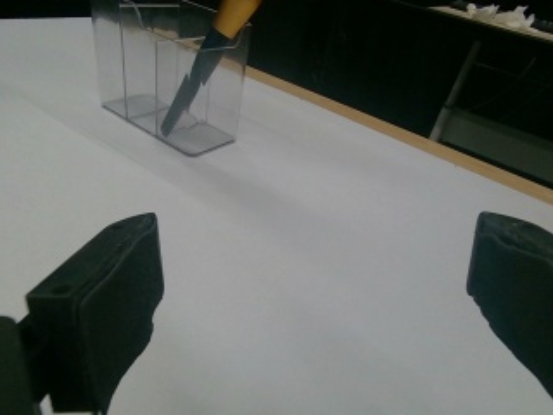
<question>Range to the dark blade seen at column 184, row 95?
1) 57.1 cm
2) 14.6 cm
3) 28.9 cm</question>
<answer>3) 28.9 cm</answer>
<question>For the organiser seen at column 170, row 78 and the point at column 493, row 92, which is farther from the camera?
1) the organiser seen at column 170, row 78
2) the point at column 493, row 92</question>
<answer>2) the point at column 493, row 92</answer>
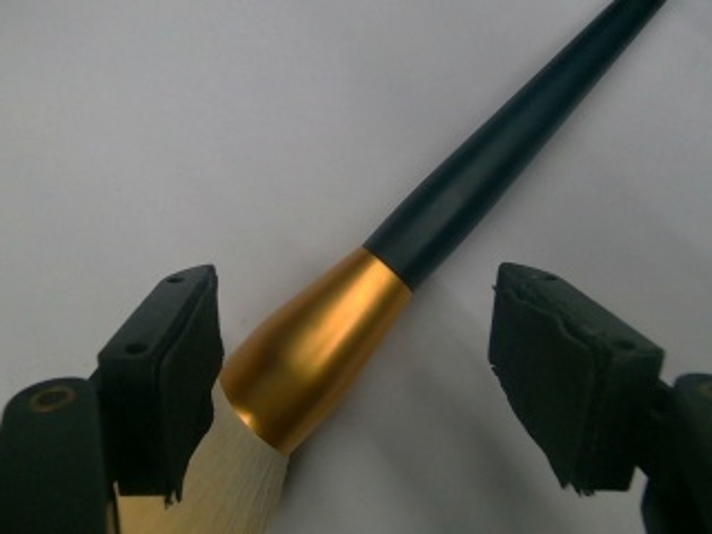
<question>Range to the point at column 499, row 47?
1) 12.8 cm
2) 19.1 cm</question>
<answer>1) 12.8 cm</answer>
<question>For the point at column 439, row 408 and the point at column 577, row 323, which is farther from the camera?
1) the point at column 439, row 408
2) the point at column 577, row 323</question>
<answer>1) the point at column 439, row 408</answer>
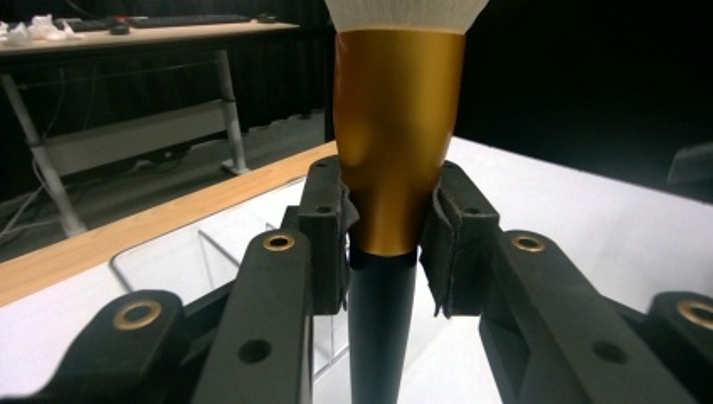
<question>Range to the gold collar seen at column 396, row 127?
1) 8.7 cm
2) 16.5 cm
3) 4.5 cm</question>
<answer>1) 8.7 cm</answer>
<question>For the point at column 108, row 113 and the point at column 285, row 91, which is farther from the camera?
1) the point at column 285, row 91
2) the point at column 108, row 113</question>
<answer>1) the point at column 285, row 91</answer>
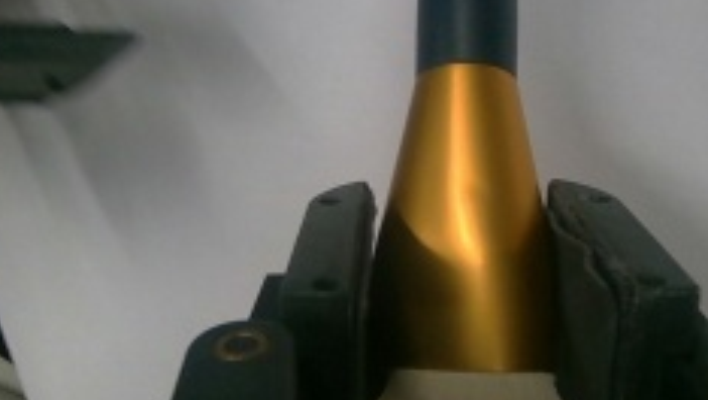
<question>Range to the gold collar seen at column 461, row 240?
1) 38.0 cm
2) 8.5 cm
3) 4.0 cm
4) 18.0 cm</question>
<answer>2) 8.5 cm</answer>
<question>For the point at column 443, row 65 and the point at column 43, row 162, which is farther from the camera?
1) the point at column 43, row 162
2) the point at column 443, row 65</question>
<answer>1) the point at column 43, row 162</answer>
